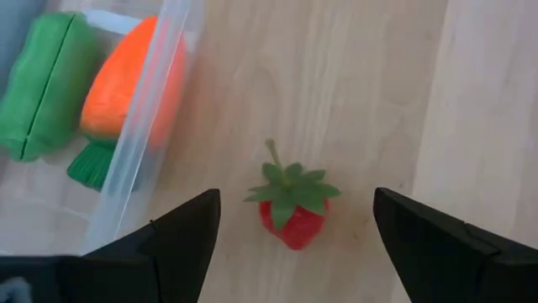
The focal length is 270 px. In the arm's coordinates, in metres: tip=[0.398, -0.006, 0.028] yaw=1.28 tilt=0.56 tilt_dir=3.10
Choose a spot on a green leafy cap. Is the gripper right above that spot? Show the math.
Green leafy cap: pixel (293, 204)
Where the gripper would land: (297, 199)
Error right in the picture ≈ -0.002 m
Error up in the picture ≈ -0.002 m
Picture right, in the arm's axes = (cos(yaw), sin(yaw)) = (cos(1.28), sin(1.28)) = (0.287, 0.958)
Picture up, in the arm's axes = (-sin(yaw), cos(yaw)) = (-0.958, 0.287)
Move = error right · picture right + error up · picture up = -0.002 · (0.287, 0.958) + (-0.002) · (-0.958, 0.287) = (0.001, -0.002) m
Goal = tip + move = (0.398, -0.006) + (0.001, -0.002) = (0.399, -0.008) m
Distance to move = √(0.001² + (-0.002)²) = 0.002 m
Lined up (within 0.02 m)? 0.002 < 0.02, so yes
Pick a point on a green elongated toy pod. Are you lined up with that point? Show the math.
Green elongated toy pod: pixel (38, 80)
Where the gripper would land: (297, 199)
Error right in the picture ≈ -0.133 m
Error up in the picture ≈ 0.060 m
Picture right, in the arm's axes = (cos(yaw), sin(yaw)) = (cos(1.28), sin(1.28)) = (0.287, 0.958)
Picture up, in the arm's axes = (-sin(yaw), cos(yaw)) = (-0.958, 0.287)
Move = error right · picture right + error up · picture up = -0.133 · (0.287, 0.958) + 0.060 · (-0.958, 0.287) = (-0.096, -0.110) m
Goal = tip + move = (0.398, -0.006) + (-0.096, -0.110) = (0.302, -0.116) m
Distance to move = √((-0.096)² + (-0.110)²) = 0.146 m
Lined up (within 0.02 m)? 0.146 ≥ 0.02, so no
